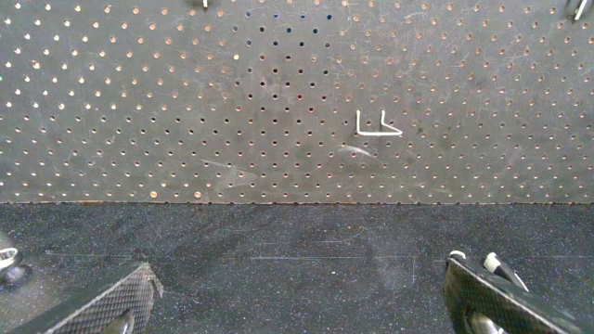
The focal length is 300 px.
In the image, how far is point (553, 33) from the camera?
301 mm

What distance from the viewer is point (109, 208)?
1.141ft

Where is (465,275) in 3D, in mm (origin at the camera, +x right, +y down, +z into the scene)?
(50, 30, 85)

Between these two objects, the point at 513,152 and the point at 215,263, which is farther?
the point at 513,152

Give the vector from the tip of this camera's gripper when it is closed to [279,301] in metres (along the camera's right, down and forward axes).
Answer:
(-0.009, 0.077, 0.157)

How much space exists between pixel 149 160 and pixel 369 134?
245 millimetres

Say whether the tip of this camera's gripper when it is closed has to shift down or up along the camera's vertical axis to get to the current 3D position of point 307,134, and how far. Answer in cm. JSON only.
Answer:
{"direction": "up", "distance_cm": 7.2}

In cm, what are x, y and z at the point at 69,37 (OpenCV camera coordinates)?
(-21.0, -12.3, 28.2)

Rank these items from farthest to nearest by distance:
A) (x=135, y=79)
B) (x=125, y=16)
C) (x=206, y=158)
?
(x=206, y=158)
(x=135, y=79)
(x=125, y=16)

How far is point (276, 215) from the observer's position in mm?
348

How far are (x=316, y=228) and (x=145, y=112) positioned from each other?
0.220 meters

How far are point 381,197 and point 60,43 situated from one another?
0.375 m

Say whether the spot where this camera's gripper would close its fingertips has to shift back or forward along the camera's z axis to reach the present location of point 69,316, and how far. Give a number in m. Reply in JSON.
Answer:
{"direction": "back", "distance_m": 0.033}

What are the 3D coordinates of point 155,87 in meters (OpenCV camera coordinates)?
(-0.138, -0.082, 0.305)

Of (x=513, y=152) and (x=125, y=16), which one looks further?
(x=513, y=152)

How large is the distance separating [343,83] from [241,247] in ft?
0.651

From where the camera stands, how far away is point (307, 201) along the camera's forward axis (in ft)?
1.208

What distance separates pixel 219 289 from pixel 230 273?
19mm

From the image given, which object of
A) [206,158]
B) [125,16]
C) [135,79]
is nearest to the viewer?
[125,16]

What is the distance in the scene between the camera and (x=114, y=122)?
31.7 centimetres

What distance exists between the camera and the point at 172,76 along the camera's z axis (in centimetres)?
30.1

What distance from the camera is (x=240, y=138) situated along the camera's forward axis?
13.07 inches

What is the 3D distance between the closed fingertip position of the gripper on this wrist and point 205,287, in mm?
195

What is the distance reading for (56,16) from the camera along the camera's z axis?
10.81 inches

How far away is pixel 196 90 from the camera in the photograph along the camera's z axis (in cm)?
30.8

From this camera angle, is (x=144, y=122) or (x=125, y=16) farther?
(x=144, y=122)

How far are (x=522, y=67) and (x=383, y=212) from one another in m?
0.212
